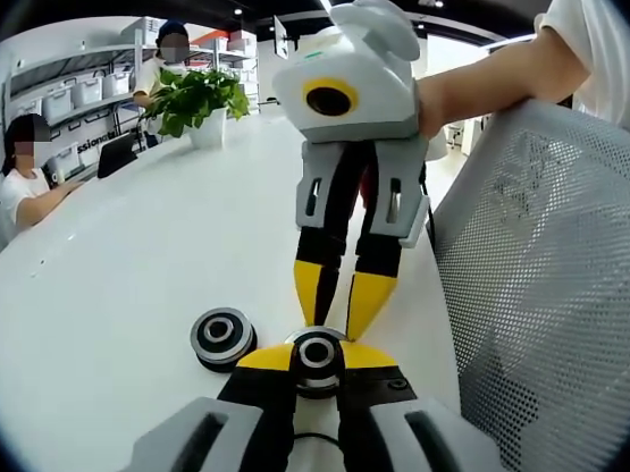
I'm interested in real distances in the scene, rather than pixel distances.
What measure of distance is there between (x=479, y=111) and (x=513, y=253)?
150mm

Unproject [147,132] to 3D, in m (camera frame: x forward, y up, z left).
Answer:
(1.164, 0.666, 1.094)

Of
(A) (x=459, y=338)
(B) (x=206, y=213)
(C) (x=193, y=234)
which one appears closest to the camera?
(A) (x=459, y=338)

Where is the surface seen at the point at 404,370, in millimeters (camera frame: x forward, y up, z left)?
(125, -84, -55)

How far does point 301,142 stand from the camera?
2.167ft

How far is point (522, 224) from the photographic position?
13.5 centimetres

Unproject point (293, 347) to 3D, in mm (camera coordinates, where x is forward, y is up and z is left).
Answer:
(106, -54, 11)

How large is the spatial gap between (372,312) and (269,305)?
8.4 centimetres

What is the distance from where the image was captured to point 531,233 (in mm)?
124

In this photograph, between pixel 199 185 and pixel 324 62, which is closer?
pixel 324 62

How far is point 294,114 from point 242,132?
3.067 feet

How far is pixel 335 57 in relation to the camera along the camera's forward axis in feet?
0.275

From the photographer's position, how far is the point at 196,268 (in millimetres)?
213

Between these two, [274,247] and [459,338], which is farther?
[274,247]

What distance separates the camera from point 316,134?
5.56 inches

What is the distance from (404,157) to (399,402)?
12.2cm

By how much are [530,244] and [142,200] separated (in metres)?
0.559

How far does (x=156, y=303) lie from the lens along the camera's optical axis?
173 mm

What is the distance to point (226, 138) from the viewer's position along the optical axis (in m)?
0.819

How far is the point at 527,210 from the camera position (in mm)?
134

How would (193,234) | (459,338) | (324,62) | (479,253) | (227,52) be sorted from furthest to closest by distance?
(227,52) > (193,234) > (479,253) > (459,338) > (324,62)

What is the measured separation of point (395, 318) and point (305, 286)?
0.071m

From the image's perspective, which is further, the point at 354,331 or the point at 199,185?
the point at 199,185
